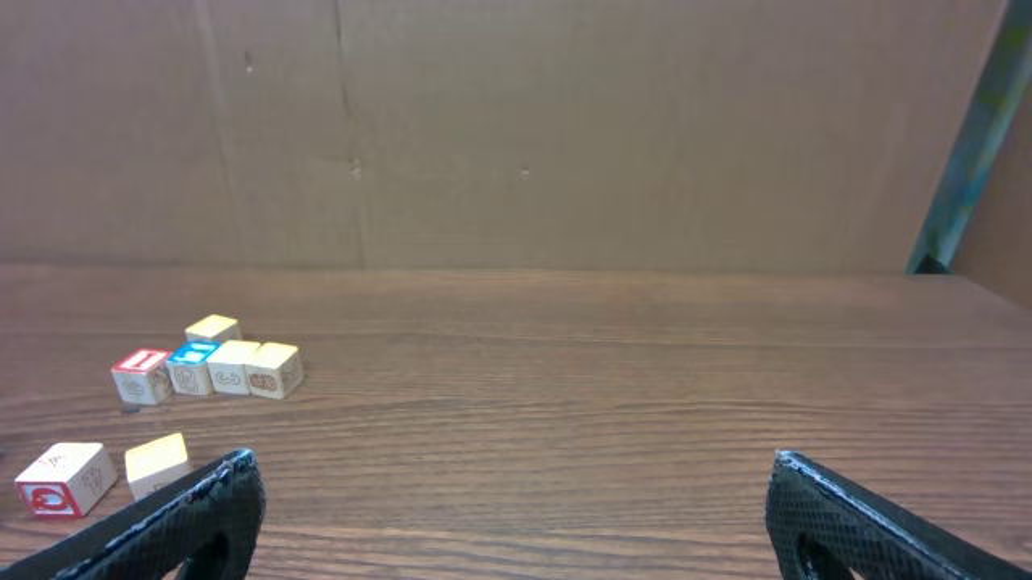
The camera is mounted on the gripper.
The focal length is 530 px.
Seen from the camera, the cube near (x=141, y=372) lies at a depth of 39 cm.
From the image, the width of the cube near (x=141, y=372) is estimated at 4 cm.
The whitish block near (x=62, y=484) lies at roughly 29 cm from the camera.
